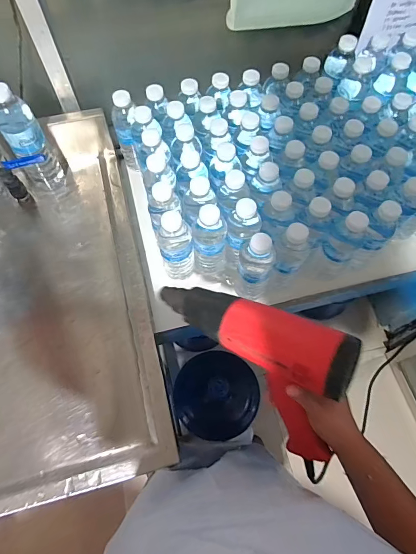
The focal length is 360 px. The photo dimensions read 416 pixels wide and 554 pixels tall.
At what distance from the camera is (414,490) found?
4.374 feet

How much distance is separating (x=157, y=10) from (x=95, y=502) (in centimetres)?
160.2

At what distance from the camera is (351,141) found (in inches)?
25.68

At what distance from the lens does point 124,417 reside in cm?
53.8

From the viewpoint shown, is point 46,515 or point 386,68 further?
point 46,515

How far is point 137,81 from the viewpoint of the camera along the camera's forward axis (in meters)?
0.67

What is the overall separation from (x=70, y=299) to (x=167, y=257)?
191mm

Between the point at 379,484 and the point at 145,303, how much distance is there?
413mm

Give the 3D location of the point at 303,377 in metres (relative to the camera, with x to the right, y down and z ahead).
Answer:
(0.102, 0.108, 0.381)

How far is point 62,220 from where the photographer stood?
746 mm

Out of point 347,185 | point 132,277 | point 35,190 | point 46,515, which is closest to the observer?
point 347,185

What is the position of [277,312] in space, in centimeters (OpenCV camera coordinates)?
(8.1, 4.1, 41.6)

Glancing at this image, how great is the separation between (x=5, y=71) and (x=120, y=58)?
0.660 feet

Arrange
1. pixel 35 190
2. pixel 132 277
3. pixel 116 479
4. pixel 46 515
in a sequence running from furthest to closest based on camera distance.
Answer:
pixel 46 515 → pixel 35 190 → pixel 132 277 → pixel 116 479

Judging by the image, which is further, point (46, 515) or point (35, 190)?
point (46, 515)

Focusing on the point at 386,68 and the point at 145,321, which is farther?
the point at 386,68

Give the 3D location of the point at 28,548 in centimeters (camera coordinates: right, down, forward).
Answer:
(-60.9, 92.2, 120.7)

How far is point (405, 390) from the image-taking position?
1389 mm

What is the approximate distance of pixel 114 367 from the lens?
568mm

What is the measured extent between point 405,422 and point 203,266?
47.07 inches

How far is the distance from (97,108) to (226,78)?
24.9cm

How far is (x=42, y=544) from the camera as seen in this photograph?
1.23 meters

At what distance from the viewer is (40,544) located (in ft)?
4.04
